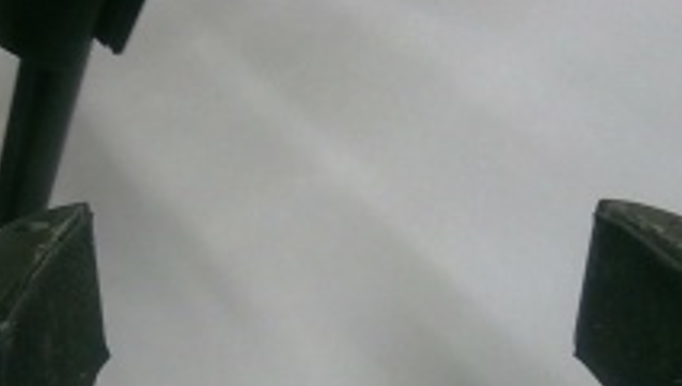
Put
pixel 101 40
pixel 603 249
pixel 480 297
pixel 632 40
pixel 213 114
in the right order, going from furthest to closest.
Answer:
1. pixel 213 114
2. pixel 632 40
3. pixel 480 297
4. pixel 101 40
5. pixel 603 249

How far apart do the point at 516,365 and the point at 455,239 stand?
0.121 ft

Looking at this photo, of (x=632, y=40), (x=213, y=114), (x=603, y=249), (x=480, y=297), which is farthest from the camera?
(x=213, y=114)

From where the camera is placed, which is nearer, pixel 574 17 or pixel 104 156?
pixel 574 17

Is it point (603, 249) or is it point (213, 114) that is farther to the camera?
point (213, 114)

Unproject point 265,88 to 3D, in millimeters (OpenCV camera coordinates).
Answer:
(-25, -34, 232)

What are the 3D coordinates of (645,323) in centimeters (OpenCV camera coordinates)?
(3.8, 1.6, 8.9)

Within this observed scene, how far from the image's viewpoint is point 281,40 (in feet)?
0.806

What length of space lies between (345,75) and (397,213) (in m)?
0.058

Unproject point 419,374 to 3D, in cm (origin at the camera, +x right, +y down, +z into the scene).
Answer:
(1.8, 4.2, 15.8)

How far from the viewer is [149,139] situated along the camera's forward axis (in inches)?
9.16

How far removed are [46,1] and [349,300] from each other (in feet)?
0.324

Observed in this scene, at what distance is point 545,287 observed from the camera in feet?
0.536

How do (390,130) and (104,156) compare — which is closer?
(390,130)

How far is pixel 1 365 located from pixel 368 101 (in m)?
0.165

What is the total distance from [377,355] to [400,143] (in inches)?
2.57

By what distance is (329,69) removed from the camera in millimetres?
229

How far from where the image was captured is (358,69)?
226mm

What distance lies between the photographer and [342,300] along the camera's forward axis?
175 mm

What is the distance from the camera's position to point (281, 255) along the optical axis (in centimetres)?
18.9

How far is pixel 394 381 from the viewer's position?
159 mm

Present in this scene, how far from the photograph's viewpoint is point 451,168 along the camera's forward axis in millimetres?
191

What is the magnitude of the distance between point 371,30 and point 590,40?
0.067 m
